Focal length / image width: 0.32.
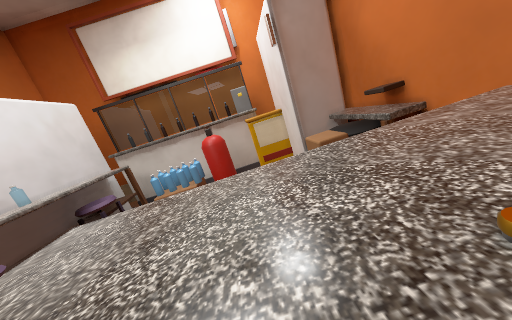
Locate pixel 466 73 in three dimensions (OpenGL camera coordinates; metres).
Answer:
(1.147, 0.471, -0.985)

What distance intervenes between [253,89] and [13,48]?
13.130ft

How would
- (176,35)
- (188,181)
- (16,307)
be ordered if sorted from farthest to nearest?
(176,35) > (188,181) > (16,307)

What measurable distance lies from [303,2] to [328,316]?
240.3 cm

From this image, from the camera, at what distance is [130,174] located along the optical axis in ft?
8.82

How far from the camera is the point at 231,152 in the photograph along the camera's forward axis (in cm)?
317.4

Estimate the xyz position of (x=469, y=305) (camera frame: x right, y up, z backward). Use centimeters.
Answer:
(15.2, -10.3, -12.8)

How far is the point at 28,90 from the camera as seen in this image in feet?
9.83

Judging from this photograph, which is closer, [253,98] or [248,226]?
[248,226]

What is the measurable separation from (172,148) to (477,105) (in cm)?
327.8

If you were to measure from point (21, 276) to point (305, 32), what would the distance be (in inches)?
93.51

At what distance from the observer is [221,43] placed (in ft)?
10.26

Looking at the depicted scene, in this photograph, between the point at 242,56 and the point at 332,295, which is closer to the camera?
the point at 332,295

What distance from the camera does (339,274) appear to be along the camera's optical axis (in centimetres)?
17.8

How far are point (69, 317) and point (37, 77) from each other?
4805mm

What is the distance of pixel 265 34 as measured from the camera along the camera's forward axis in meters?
2.19

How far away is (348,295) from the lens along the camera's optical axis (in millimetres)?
158

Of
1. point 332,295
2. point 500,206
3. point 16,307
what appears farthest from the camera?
point 16,307

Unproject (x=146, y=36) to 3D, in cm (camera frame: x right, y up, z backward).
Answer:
(-182.3, 205.6, -301.0)

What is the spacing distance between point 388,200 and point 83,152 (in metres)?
3.44

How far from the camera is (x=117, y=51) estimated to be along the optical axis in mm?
3024

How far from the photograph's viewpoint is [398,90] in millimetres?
1419

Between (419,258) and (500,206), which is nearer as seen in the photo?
(419,258)
